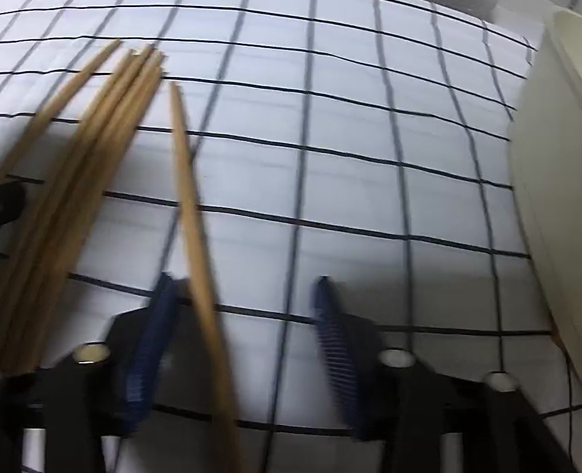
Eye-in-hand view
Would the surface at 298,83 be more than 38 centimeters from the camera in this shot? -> No
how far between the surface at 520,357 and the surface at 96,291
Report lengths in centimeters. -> Close to 17.4 centimeters.
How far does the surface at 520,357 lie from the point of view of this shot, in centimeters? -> Close to 13.0 centimeters.
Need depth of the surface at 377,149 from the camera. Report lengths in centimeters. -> The surface at 377,149 sits about 16.8 centimeters away.
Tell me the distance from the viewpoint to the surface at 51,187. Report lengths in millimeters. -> Estimated at 131 millimeters.
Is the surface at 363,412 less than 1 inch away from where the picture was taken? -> No
